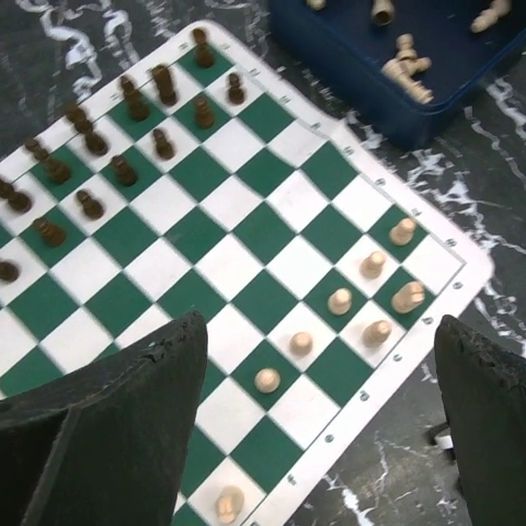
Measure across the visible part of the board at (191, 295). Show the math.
Real size ≈ 33.3 cm
Opposite edges: (18, 149), (356, 435)
Size in pixels = √((356 − 18)² + (435 − 149)²) = 443 px
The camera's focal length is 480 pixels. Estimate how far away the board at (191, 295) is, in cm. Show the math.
Depth = focal length × real size ÷ size in pixels = 480 × 33.3 ÷ 443 = 36.1 cm
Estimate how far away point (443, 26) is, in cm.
43.9
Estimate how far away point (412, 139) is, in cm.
38.2
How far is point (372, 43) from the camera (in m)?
0.425
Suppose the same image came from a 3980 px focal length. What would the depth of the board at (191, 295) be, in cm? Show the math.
Depth = focal length × real size ÷ size in pixels = 3980 × 33.3 ÷ 443 = 299.2 cm
